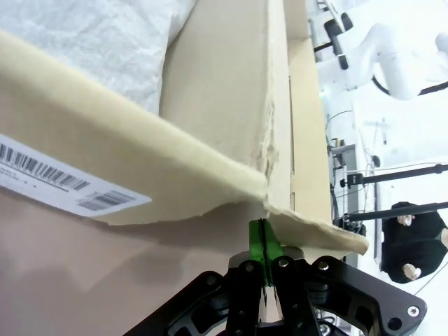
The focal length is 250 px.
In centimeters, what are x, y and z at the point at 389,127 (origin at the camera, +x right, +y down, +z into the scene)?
(78.7, -25.6, 104.4)

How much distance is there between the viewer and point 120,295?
14.1 cm

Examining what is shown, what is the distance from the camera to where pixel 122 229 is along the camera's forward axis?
15.1 cm

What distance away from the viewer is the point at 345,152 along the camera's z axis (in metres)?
1.037

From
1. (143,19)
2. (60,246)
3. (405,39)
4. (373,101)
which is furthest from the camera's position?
(373,101)

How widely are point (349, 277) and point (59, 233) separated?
0.147m

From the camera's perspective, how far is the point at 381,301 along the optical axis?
0.072 meters

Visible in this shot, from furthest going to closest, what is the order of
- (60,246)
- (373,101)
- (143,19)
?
1. (373,101)
2. (60,246)
3. (143,19)

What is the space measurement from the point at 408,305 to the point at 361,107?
1.374m

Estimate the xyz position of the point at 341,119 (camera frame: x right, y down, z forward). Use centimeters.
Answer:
(57.0, -30.8, 116.5)

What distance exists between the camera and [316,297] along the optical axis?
9.8 cm

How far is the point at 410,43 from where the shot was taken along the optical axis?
0.522 meters

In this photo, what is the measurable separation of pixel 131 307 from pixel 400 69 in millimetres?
795

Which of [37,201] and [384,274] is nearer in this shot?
[37,201]

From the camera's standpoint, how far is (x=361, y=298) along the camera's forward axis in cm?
7.9

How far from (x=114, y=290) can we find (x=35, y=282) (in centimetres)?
5.2

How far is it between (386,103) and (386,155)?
0.369 metres

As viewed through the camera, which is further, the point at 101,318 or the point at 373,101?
the point at 373,101

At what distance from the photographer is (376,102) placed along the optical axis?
117.6 cm

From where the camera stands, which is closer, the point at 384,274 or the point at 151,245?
the point at 151,245

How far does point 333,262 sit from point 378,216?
2.146ft

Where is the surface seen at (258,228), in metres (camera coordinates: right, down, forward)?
(0.017, 0.027, 0.140)

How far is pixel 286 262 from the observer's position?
0.105 meters
